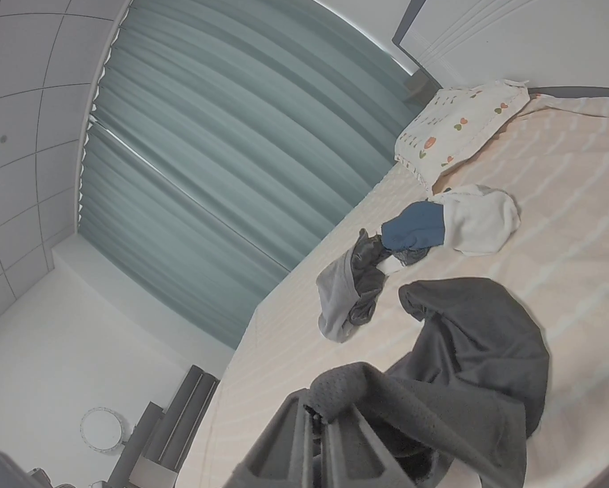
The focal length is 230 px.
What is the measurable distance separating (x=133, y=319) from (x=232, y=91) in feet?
8.549

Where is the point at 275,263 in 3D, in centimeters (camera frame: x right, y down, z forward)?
(-25.3, 17.2, 200.8)

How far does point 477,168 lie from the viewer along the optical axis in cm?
49.6

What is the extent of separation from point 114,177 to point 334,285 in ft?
8.286

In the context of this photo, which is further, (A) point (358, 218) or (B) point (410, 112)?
(B) point (410, 112)

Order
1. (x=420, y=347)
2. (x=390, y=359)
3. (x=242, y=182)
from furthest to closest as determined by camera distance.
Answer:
(x=242, y=182) > (x=390, y=359) > (x=420, y=347)

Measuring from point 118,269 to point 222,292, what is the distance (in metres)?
1.591

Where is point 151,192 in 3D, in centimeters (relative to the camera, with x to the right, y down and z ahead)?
(-141.2, -50.4, 190.3)

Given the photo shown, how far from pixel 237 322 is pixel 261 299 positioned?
1.826ft

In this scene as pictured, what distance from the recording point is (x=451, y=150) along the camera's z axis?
22.19 inches

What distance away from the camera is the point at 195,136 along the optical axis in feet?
5.274

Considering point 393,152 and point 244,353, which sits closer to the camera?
point 244,353

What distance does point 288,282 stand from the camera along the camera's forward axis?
4.913 feet

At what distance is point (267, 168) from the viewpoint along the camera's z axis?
164.0 cm

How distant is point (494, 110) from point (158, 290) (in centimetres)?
329.5

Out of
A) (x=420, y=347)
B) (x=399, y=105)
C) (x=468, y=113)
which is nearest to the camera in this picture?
(x=420, y=347)

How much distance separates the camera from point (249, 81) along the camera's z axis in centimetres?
137.6

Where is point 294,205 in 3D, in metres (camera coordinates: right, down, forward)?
(-0.079, -0.289, 1.733)

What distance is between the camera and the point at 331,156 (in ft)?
5.000

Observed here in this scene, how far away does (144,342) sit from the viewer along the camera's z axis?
235.3 centimetres

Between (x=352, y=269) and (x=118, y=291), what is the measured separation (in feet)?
10.061

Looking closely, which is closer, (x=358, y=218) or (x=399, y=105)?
(x=358, y=218)

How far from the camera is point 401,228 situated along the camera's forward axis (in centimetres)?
50.1
